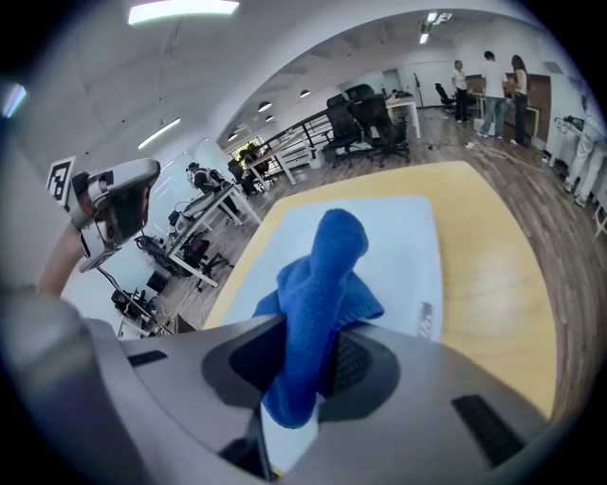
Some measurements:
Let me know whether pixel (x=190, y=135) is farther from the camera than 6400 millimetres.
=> no
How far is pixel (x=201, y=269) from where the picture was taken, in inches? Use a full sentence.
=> Pixel (x=201, y=269) has a depth from the camera of 70.1 inches.
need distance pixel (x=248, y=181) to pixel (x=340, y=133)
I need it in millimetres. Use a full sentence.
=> Pixel (x=248, y=181) and pixel (x=340, y=133) are 2374 millimetres apart.
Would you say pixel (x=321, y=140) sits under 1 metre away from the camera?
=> no
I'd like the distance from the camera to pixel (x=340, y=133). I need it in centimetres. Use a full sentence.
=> The z-distance from the camera to pixel (x=340, y=133) is 208.7 centimetres.
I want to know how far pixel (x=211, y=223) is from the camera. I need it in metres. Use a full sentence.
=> In this image, the depth of pixel (x=211, y=223) is roughly 3.789 metres.
